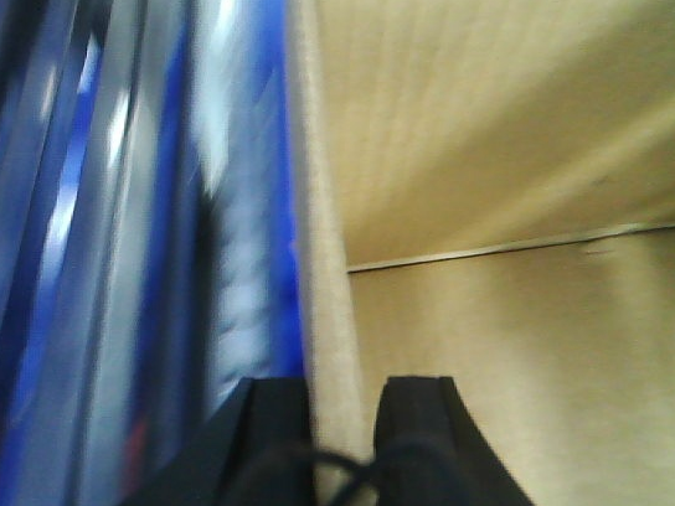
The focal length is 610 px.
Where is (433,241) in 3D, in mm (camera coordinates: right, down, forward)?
(50, -6, 319)

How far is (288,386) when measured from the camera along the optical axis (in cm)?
10.4

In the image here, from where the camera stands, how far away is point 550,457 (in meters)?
0.295

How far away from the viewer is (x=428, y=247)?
32.4cm

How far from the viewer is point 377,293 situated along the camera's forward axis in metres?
0.329

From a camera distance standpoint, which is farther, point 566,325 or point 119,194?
point 119,194

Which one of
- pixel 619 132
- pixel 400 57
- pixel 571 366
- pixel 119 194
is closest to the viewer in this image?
pixel 400 57

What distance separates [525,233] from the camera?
33.0cm

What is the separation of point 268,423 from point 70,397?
0.928ft

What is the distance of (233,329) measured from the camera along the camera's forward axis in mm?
354

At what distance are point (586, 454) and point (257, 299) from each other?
0.609 feet

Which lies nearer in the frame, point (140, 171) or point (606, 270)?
point (606, 270)

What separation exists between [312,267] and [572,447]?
244 millimetres

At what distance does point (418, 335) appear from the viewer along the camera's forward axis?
31.6cm

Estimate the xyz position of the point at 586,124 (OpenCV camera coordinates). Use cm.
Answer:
(10.1, -5.2, 24.9)

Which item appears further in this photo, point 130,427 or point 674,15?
point 130,427

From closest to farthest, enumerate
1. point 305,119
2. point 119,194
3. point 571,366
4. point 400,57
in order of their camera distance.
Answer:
1. point 305,119
2. point 400,57
3. point 571,366
4. point 119,194

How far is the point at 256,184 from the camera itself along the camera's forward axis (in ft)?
1.227

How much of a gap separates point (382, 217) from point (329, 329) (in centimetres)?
20.2

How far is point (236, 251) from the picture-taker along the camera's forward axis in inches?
14.53

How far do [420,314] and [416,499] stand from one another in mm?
252

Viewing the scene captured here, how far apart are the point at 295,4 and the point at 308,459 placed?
10.0cm

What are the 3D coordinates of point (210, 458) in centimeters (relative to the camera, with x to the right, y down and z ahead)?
(-1.7, 2.8, 8.3)
